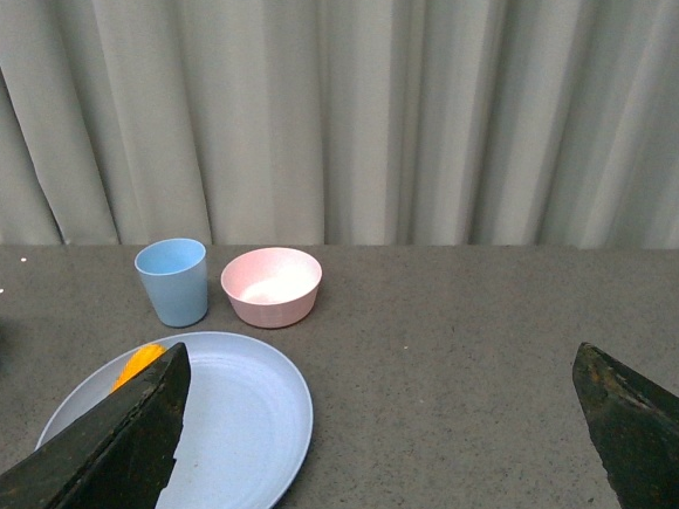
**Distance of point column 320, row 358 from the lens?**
49.8 cm

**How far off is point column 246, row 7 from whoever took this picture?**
53.3 cm

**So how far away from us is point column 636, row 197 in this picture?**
68.3 cm

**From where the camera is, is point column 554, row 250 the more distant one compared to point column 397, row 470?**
yep

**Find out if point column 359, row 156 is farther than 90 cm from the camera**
nope

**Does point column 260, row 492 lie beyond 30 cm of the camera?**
yep

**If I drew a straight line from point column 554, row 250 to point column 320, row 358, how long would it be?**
41.2 cm

